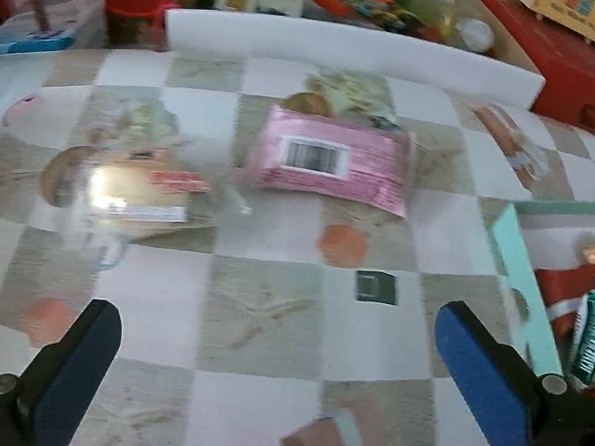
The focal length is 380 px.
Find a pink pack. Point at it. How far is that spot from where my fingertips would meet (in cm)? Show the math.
Where the fingertips would meet: at (274, 296), depth ≈ 13.1 cm
Pink pack: at (299, 152), depth ≈ 22.4 cm
Forward = object depth - fingertip depth = 22.4 - 13.1 = 9.3 cm
Right of the fingertips ≈ 1.5 cm
Down from the fingertips ≈ -6.1 cm
Distance = √(forward² + right² + down²) = √(9.3² + 1.5² + (-6.1)²) = 11.2 cm
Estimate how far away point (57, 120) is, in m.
0.260
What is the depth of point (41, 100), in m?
0.270
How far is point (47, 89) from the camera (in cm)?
27.7
